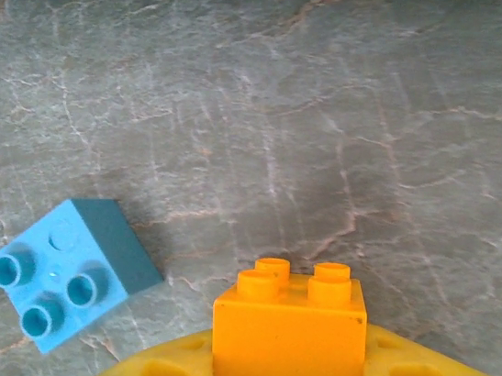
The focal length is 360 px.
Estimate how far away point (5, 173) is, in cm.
12.1
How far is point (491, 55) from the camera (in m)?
0.099
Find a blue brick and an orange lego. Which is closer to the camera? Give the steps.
Blue brick: at (79, 261), depth: about 9.6 cm
Orange lego: at (288, 332), depth: about 7.1 cm
Compare the depths: 7.1 < 9.6
Closer to the camera: orange lego
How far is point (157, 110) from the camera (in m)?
0.113
